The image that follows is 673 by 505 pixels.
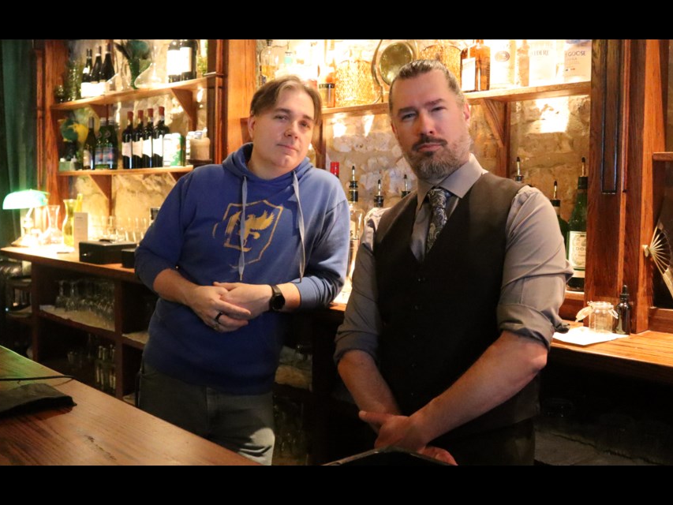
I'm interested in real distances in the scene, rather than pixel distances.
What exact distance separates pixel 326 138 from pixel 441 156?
5.43 ft

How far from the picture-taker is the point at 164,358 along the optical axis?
2.07 meters

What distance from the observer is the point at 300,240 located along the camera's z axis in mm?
2079

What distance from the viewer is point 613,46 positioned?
184 cm

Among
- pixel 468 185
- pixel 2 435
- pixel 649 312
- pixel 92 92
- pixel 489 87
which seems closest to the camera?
pixel 2 435

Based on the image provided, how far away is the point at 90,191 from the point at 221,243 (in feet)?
10.8

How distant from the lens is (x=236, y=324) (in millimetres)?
1979

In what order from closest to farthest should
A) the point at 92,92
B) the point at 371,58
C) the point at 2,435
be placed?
the point at 2,435, the point at 371,58, the point at 92,92

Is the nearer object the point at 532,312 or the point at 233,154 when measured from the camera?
the point at 532,312

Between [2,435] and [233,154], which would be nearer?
[2,435]

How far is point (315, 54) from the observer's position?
10.6 ft

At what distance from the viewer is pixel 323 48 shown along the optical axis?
3.18 meters

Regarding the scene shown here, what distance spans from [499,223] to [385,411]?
535 mm

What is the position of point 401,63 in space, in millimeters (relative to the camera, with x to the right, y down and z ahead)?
(266, -777, 2666)

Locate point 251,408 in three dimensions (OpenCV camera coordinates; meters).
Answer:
(-0.27, 0.49, 2.05)

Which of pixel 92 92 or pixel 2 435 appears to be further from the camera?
pixel 92 92

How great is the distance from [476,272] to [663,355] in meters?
0.53

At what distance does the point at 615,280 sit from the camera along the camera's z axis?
74.7 inches

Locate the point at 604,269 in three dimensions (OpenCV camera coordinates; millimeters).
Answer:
(797, 50, 1922)

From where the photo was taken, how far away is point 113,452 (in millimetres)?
1155

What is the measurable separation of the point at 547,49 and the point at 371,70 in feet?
2.80

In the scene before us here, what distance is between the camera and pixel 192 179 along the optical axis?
84.5 inches

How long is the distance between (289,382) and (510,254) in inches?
49.5
